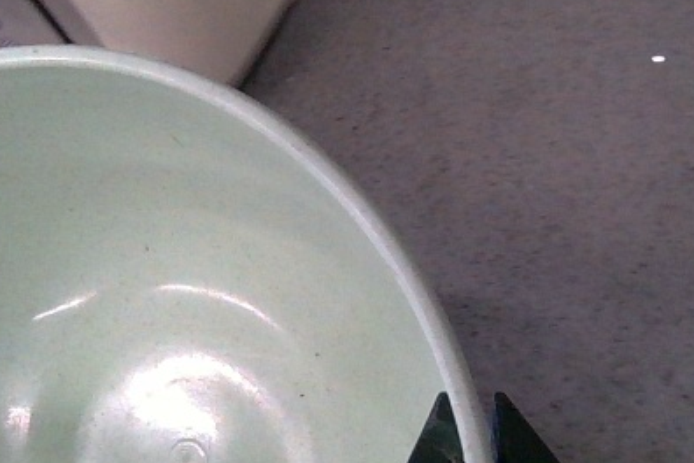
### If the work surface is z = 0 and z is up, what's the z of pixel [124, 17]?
About 3.7 in.

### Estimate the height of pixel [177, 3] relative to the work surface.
About 3.2 in.

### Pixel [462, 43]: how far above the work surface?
About 0.0 in.

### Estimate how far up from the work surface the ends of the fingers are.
About 6.7 in.

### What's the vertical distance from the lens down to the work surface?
About 10.7 in.

